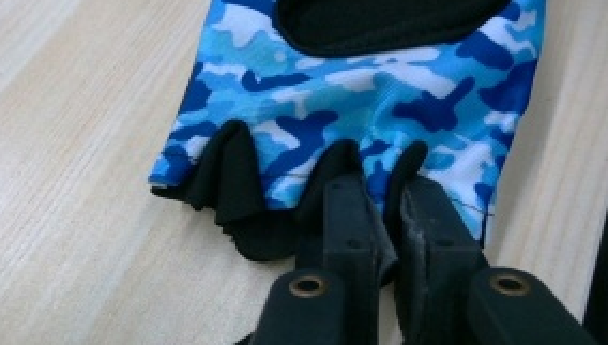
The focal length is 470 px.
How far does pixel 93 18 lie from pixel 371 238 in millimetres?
153

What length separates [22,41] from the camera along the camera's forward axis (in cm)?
18.1

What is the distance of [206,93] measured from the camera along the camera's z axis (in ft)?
0.360

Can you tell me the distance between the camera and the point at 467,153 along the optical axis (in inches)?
3.81

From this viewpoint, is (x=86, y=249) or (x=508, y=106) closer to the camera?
(x=508, y=106)

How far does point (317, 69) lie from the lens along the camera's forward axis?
4.02 inches

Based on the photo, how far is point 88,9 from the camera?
18.3cm

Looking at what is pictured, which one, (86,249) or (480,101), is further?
(86,249)

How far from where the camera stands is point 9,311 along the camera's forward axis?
5.16 inches

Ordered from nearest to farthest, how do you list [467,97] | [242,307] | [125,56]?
[467,97], [242,307], [125,56]

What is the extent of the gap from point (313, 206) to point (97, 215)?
75 millimetres

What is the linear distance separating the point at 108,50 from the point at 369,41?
0.361 feet

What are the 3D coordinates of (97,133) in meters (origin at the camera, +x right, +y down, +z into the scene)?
(-0.066, -0.012, 0.154)

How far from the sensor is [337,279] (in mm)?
67

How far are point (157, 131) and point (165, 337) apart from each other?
0.208 feet

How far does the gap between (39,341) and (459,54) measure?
0.126 metres

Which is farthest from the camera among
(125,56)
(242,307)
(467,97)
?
(125,56)

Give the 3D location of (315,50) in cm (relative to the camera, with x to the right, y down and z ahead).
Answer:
(0.3, -2.7, 10.4)

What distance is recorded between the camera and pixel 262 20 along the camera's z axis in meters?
0.109

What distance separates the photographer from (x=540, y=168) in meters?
0.122

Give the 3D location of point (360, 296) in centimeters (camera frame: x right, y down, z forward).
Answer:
(0.9, 1.9, 7.1)

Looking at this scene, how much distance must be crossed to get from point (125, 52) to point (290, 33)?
0.282 feet

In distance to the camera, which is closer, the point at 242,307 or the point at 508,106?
the point at 508,106
